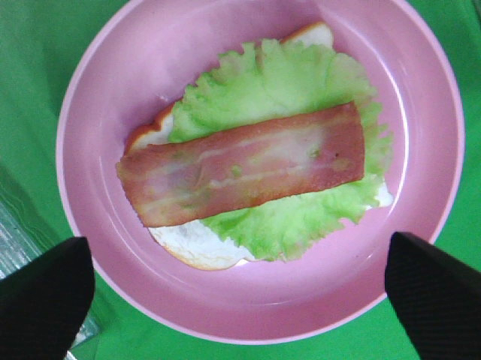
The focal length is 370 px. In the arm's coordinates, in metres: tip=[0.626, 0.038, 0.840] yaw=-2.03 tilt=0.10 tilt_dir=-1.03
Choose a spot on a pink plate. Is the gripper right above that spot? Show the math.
Pink plate: pixel (155, 45)
Where the gripper would land: (228, 185)
Error right in the picture ≈ -0.036 m
Error up in the picture ≈ 0.069 m
Picture right, in the arm's axes = (cos(yaw), sin(yaw)) = (cos(-2.03), sin(-2.03)) = (-0.443, -0.896)
Picture up, in the arm's axes = (-sin(yaw), cos(yaw)) = (0.896, -0.443)
Move = error right × picture right + error up × picture up = -0.036 × (-0.443, -0.896) + 0.069 × (0.896, -0.443) = (0.078, 0.002) m
Goal = tip + move = (0.626, 0.038) + (0.078, 0.002) = (0.704, 0.040) m
Distance to move = √(0.078² + 0.002²) = 0.078 m
Lined up (within 0.02 m)? 0.078 ≥ 0.02, so no
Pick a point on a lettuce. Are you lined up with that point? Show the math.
Lettuce: pixel (276, 79)
Where the gripper would land: (228, 185)
Error right in the picture ≈ 0.023 m
Error up in the picture ≈ 0.055 m
Picture right, in the arm's axes = (cos(yaw), sin(yaw)) = (cos(-2.03), sin(-2.03)) = (-0.443, -0.896)
Picture up, in the arm's axes = (-sin(yaw), cos(yaw)) = (0.896, -0.443)
Move = error right × picture right + error up × picture up = 0.023 × (-0.443, -0.896) + 0.055 × (0.896, -0.443) = (0.039, -0.045) m
Goal = tip + move = (0.626, 0.038) + (0.039, -0.045) = (0.665, -0.007) m
Distance to move = √(0.039² + (-0.045)²) = 0.060 m
Lined up (within 0.02 m)? 0.060 ≥ 0.02, so no
